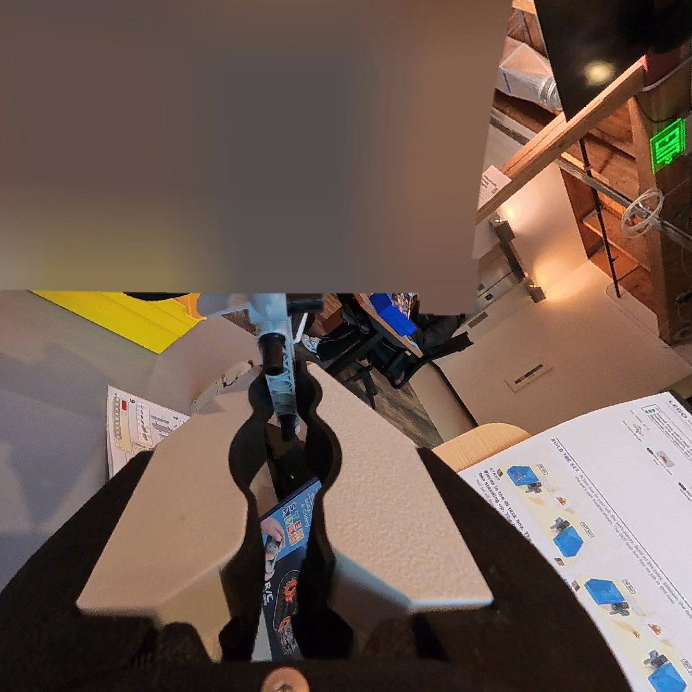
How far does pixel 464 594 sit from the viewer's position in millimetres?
63

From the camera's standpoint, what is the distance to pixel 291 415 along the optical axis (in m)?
0.133

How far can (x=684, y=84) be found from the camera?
3674 mm

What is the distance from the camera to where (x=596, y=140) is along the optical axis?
567.8 cm

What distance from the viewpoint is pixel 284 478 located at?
65.9cm

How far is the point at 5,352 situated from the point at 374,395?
3368 mm

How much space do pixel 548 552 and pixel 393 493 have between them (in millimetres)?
469

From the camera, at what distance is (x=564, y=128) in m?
3.550

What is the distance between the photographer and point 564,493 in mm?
485

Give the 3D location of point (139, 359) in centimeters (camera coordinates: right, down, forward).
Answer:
(-30.4, 2.6, 57.3)

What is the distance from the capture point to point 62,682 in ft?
0.144

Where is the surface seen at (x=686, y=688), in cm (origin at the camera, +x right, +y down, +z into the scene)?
(29.8, 31.1, 37.5)

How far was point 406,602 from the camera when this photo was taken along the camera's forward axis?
2.39 inches

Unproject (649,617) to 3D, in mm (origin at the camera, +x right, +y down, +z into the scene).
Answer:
(284, 266, 409)
